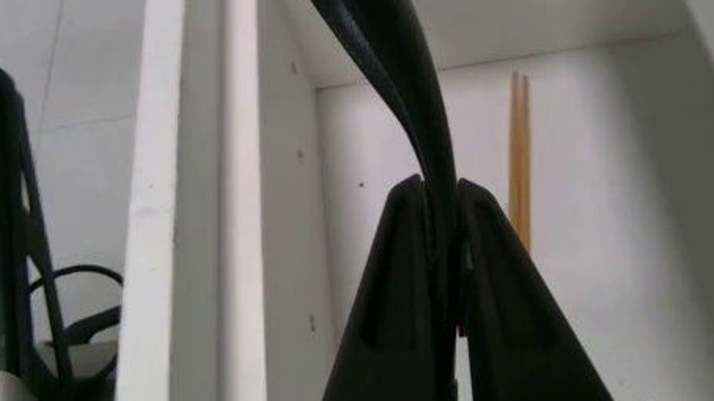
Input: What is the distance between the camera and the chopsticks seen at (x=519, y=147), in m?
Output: 0.352
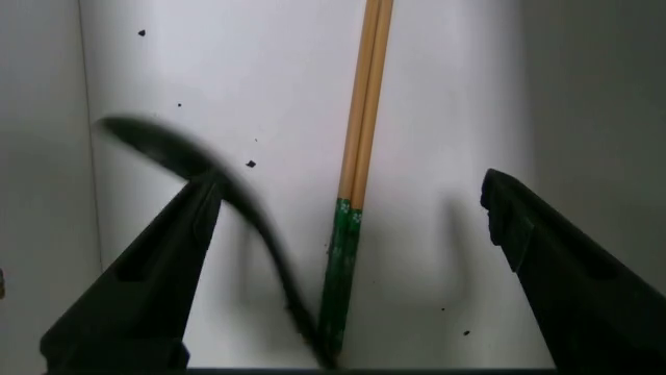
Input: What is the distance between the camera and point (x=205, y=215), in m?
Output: 0.105
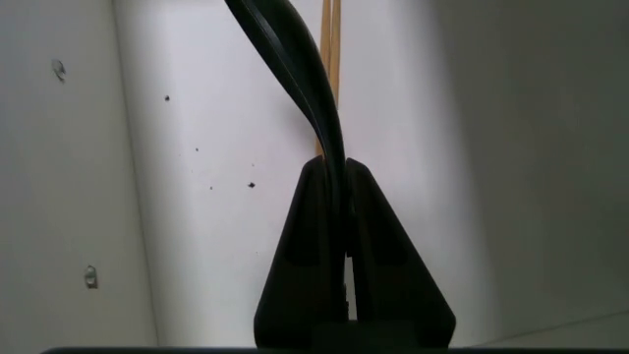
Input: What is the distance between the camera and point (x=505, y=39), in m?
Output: 0.227
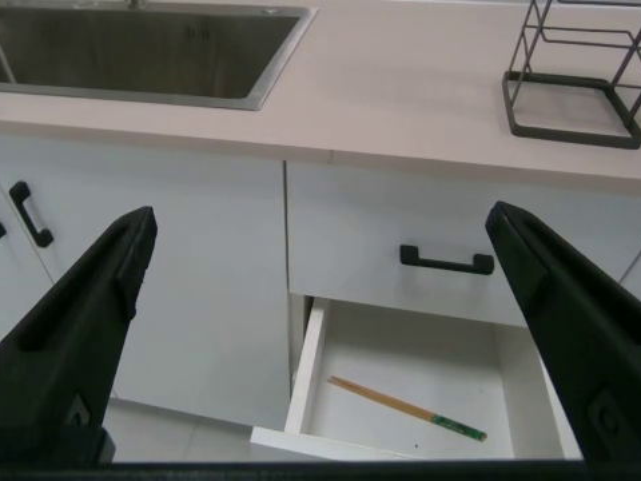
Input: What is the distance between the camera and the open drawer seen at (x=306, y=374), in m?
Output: 0.553
